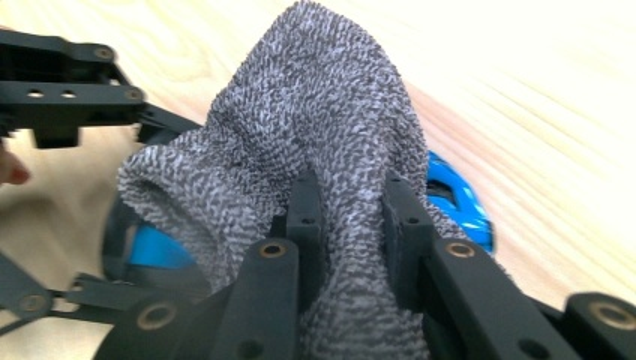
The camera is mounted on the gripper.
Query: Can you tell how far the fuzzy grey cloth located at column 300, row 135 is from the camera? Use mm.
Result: 91 mm.
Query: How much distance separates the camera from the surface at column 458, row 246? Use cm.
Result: 6.8 cm.
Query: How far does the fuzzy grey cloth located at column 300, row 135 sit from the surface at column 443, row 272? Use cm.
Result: 5.1 cm.
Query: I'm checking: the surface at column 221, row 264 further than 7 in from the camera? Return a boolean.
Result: False
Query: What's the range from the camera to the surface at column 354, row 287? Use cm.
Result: 6.8 cm.
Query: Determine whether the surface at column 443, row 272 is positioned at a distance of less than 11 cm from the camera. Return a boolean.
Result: True
